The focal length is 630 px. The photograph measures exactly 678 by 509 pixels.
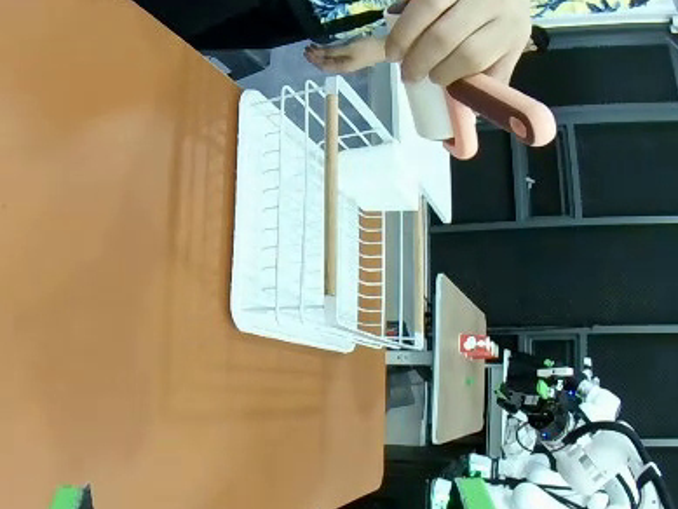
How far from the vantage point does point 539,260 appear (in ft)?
16.898

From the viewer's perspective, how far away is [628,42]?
506.4 cm

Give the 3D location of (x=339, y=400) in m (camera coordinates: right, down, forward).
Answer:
(0.002, 0.246, 1.052)

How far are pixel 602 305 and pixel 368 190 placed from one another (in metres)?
4.346

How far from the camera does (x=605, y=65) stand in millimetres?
5137

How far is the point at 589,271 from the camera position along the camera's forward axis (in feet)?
16.263

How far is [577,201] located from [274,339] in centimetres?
479.4

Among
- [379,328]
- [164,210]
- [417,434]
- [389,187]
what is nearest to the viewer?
[164,210]

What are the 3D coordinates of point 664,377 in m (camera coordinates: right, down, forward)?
(2.648, 0.910, 4.574)

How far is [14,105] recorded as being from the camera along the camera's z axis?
44.2 centimetres

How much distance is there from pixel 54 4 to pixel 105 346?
0.308 meters

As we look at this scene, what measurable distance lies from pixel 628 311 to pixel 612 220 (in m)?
0.751

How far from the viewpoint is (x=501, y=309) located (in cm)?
521.3

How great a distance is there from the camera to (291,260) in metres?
0.878

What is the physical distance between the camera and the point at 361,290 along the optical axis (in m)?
1.182

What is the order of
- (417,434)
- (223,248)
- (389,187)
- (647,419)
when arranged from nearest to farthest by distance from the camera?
1. (223,248)
2. (389,187)
3. (417,434)
4. (647,419)

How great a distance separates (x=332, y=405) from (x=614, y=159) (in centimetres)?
475.5

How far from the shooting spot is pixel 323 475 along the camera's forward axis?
96.6cm

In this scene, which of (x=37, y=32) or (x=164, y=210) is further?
(x=164, y=210)

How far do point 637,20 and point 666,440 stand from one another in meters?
3.578

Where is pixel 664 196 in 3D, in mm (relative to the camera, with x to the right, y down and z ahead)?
(2712, -536, 4786)

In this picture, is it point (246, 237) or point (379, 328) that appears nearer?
point (246, 237)

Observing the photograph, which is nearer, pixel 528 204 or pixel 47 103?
pixel 47 103
